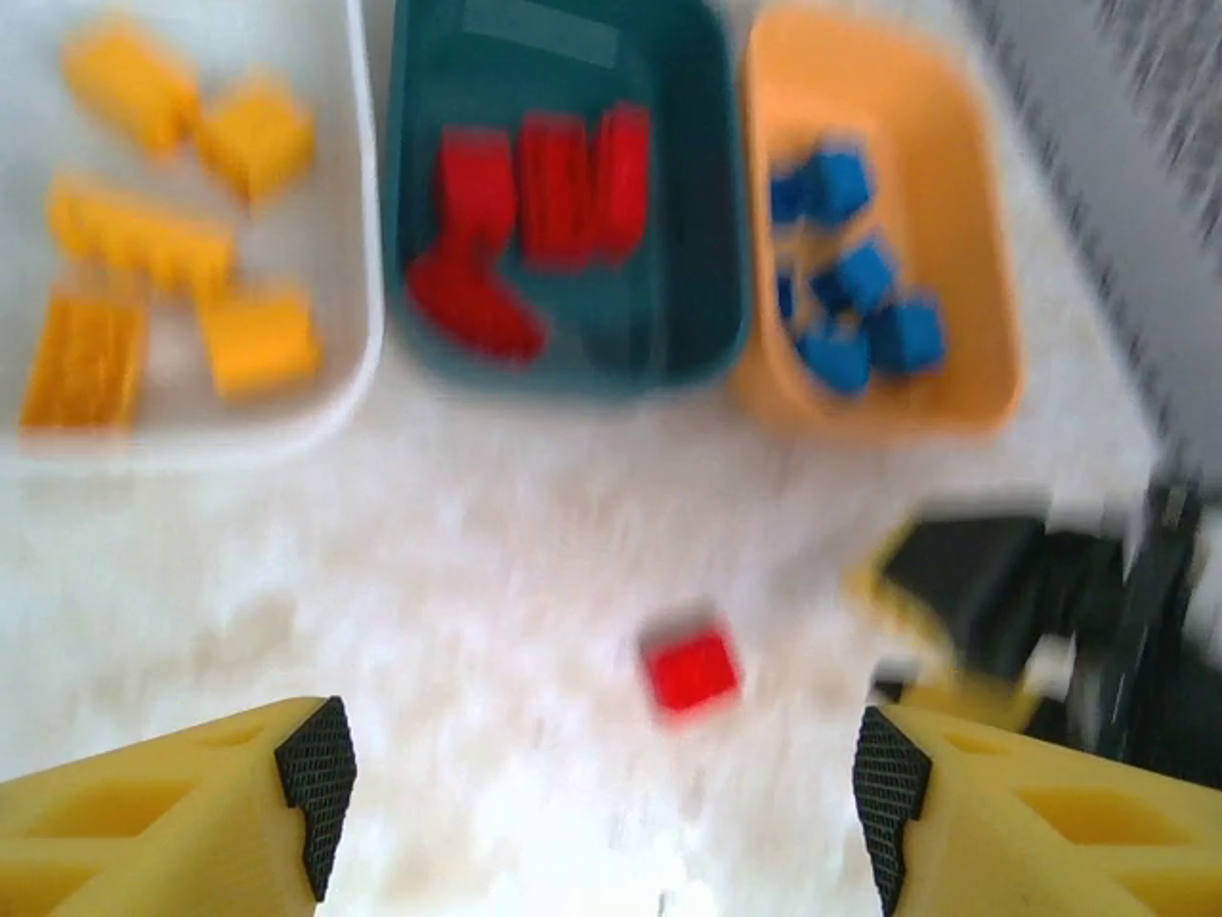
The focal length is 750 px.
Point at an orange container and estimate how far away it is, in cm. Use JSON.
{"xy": [825, 75], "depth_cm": 45.1}
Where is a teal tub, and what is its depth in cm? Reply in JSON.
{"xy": [655, 323], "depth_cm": 39.7}
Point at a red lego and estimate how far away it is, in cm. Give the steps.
Position in the image: (621, 153)
Edge pixels: (619, 259), (623, 104)
Span in the image = √((623 − 619)² + (259 − 104)²) = 155 px
Real span ≈ 7.7 cm
Depth = focal length × real span ÷ span in the image = 750 × 7.7 ÷ 155 = 37.3 cm
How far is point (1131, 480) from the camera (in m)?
0.514
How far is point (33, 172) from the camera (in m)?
0.305
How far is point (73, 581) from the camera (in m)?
0.281
